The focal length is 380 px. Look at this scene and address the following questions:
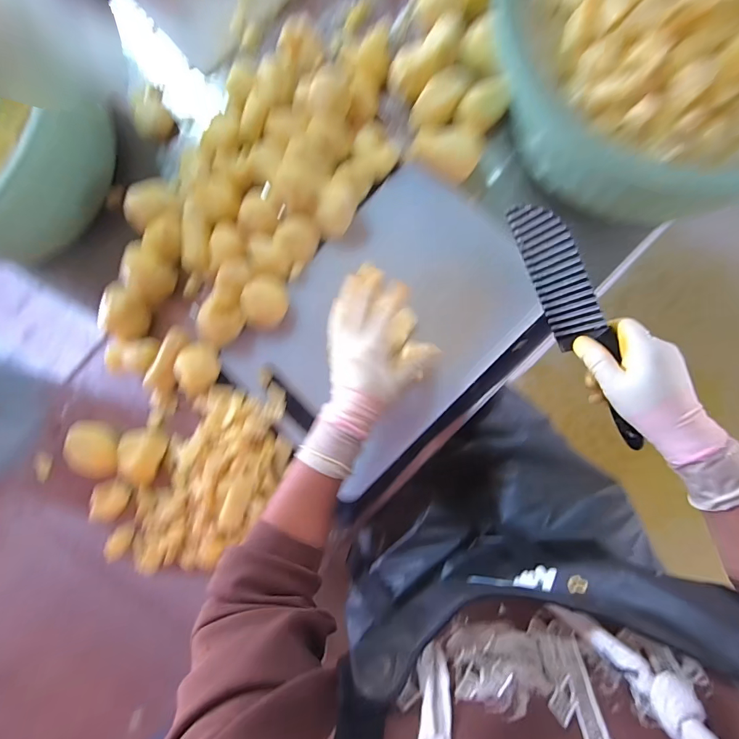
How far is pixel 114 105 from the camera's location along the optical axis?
0.602m

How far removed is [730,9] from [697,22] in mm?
30

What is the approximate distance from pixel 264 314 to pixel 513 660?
443 millimetres

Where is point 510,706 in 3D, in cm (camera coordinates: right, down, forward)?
(7.2, 17.3, 18.4)

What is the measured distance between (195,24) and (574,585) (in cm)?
87.0

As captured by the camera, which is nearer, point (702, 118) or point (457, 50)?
point (702, 118)

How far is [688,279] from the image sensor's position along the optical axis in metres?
0.796

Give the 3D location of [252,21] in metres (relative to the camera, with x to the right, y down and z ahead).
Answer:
(-0.171, -0.509, 0.593)

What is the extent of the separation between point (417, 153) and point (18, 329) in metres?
0.661

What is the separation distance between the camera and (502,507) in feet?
1.539

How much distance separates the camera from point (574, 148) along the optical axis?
38.8 centimetres

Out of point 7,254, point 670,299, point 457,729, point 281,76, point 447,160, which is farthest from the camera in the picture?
point 670,299

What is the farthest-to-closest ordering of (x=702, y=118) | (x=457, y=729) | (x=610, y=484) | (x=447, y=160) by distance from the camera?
(x=447, y=160) → (x=610, y=484) → (x=702, y=118) → (x=457, y=729)

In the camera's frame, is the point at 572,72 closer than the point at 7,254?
Yes

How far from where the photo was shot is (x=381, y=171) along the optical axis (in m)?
0.520

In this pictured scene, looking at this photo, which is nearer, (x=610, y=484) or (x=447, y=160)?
(x=610, y=484)

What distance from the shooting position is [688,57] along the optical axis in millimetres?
340

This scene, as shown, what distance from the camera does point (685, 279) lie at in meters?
0.798

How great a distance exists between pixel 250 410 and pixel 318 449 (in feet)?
0.515

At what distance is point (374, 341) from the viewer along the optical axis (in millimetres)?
376

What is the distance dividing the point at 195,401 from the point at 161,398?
5.7 centimetres

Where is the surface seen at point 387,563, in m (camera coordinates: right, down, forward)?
(0.023, 0.242, 0.462)

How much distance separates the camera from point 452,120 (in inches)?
20.26
